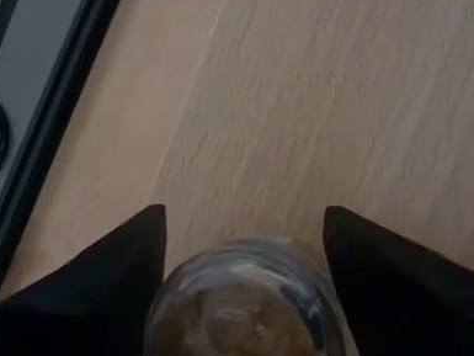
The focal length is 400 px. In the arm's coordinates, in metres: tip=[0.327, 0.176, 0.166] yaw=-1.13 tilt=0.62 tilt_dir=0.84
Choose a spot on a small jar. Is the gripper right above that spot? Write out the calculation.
Small jar: at (241, 267)
Spot straight below the gripper: (264, 229)
Gap right in the image ≈ 0.004 m
Gap up in the image ≈ -0.010 m
Image right, in the arm's axes = (cos(yaw), sin(yaw)) = (cos(-1.13), sin(-1.13)) = (0.427, -0.904)
Image up, in the arm's axes = (-sin(yaw), cos(yaw)) = (0.904, 0.427)
Move = gap right × image right + gap up × image up = 0.004 × (0.427, -0.904) + (-0.010) × (0.904, 0.427) = (-0.007, -0.008) m
Goal = tip + move = (0.327, 0.176) + (-0.007, -0.008) = (0.320, 0.168) m
Length of the move = √((-0.007)² + (-0.008)²) = 0.011 m
Lined up (within 0.02 m)? 0.011 < 0.02, so yes
